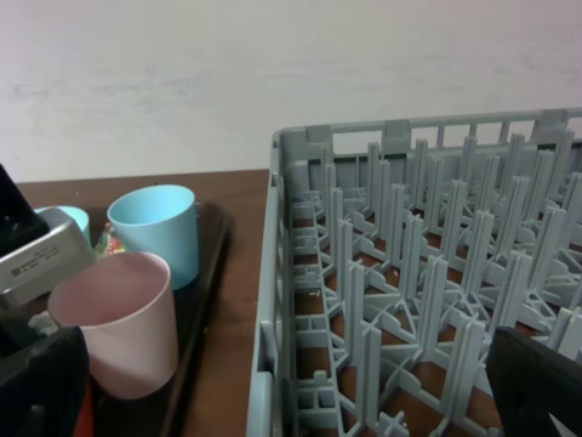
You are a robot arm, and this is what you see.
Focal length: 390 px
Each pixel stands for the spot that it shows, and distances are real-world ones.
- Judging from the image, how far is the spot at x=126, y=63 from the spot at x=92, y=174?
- Measured in 3D, the distance from the spot at x=126, y=63 to the spot at x=92, y=174 is 7.7 in.
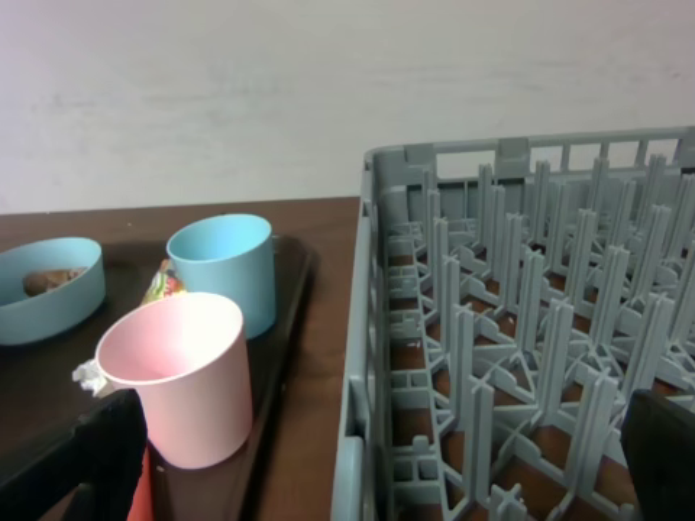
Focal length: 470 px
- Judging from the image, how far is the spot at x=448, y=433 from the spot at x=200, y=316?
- Measured in 3D, the distance from the spot at x=448, y=433 to the spot at x=200, y=316 is 6.6 in.
